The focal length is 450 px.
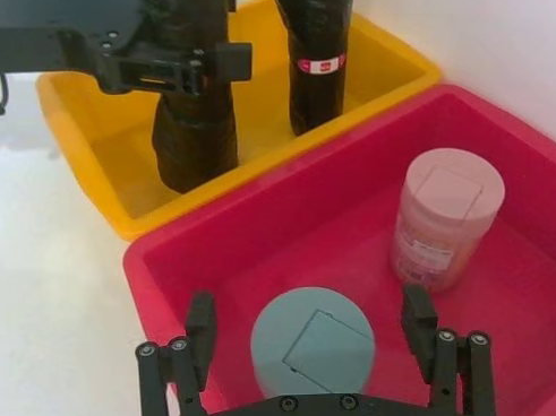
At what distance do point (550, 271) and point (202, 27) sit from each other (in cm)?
25.4

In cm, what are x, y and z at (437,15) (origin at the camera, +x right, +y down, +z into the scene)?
(10.9, -13.2, 29.8)

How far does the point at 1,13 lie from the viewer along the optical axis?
21.9cm

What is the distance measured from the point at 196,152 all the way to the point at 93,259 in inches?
4.10

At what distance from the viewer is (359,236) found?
11.91 inches

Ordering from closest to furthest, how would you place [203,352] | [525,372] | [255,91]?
[203,352]
[525,372]
[255,91]

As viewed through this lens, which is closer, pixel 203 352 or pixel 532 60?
pixel 203 352

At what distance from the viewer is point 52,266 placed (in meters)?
0.307

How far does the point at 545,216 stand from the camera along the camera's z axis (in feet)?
0.886

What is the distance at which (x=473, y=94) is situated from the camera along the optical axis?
290mm

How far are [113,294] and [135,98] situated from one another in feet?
0.558

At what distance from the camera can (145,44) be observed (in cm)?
21.3

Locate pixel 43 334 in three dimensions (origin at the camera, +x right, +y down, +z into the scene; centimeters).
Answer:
(-14.5, 7.8, 27.9)

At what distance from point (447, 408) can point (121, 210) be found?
0.183 m

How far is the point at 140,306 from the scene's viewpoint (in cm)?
20.7

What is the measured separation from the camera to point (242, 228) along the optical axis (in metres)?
0.259

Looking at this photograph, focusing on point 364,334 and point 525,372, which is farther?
point 525,372

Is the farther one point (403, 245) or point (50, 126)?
point (50, 126)

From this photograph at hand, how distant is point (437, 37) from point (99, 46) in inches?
8.79

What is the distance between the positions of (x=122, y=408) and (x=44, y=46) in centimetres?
19.5

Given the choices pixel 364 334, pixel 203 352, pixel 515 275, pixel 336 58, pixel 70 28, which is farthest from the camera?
pixel 336 58

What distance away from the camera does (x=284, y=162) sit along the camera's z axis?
0.257 m

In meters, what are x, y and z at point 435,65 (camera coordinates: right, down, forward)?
(0.113, -0.103, 0.313)
